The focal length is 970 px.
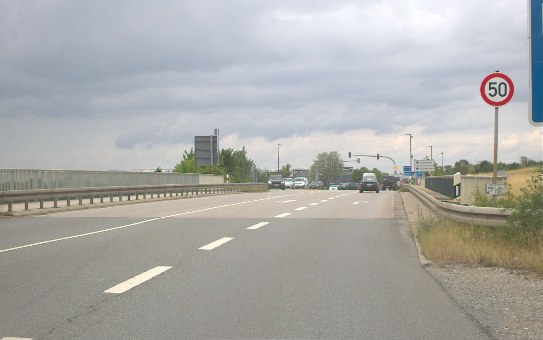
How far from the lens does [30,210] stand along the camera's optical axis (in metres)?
29.6

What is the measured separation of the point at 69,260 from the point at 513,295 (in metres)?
6.90

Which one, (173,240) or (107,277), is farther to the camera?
(173,240)

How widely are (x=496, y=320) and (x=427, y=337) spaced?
1.64 m

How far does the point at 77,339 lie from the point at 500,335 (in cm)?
383

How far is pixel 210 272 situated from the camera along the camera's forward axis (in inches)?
529

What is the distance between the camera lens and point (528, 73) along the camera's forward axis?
16.8m

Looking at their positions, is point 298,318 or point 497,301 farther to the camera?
point 497,301

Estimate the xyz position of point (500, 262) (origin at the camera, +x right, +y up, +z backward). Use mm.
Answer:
(3245, -1340, -13634)

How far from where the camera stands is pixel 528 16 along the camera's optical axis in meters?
16.8

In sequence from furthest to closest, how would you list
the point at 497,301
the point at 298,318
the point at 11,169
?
the point at 11,169
the point at 497,301
the point at 298,318

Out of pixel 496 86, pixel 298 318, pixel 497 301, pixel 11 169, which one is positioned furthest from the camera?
pixel 11 169

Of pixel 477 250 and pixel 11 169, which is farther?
pixel 11 169

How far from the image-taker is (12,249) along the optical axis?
16578 millimetres

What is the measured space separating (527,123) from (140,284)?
26.5ft

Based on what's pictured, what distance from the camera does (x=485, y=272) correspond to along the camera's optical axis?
13339 millimetres

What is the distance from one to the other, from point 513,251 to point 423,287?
8.56 ft

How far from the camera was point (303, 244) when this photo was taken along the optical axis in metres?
18.4

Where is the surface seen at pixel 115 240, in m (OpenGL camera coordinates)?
(-2.98, -1.42, -18.73)

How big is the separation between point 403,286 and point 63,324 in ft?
15.2

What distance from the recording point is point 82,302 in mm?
10463

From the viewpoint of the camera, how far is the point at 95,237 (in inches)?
769

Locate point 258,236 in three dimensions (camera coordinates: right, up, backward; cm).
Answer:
(-23, -146, -2048)
